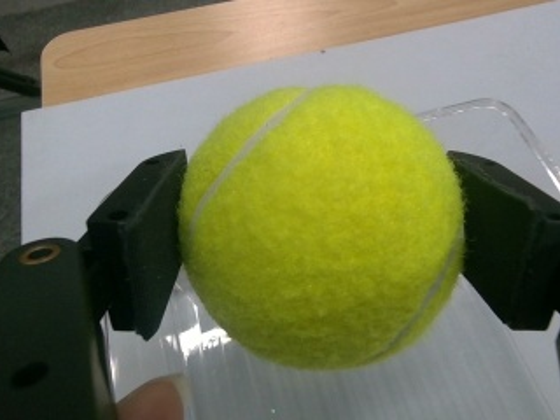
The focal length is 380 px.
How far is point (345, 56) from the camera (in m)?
0.254
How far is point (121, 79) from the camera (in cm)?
27.4
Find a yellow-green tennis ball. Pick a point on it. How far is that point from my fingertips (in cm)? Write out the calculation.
Where the fingertips would meet: pixel (307, 193), depth ≈ 10.8 cm
Yellow-green tennis ball: pixel (322, 205), depth ≈ 7.6 cm
Forward = object depth − fingertip depth = 7.6 − 10.8 = -3.2 cm
Right of the fingertips ≈ 0.2 cm
Down from the fingertips ≈ 0.4 cm
Total distance = √(forward² + right² + down²) = √((-3.2)² + 0.2² + 0.4²) = 3.2 cm
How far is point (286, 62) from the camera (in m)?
0.255
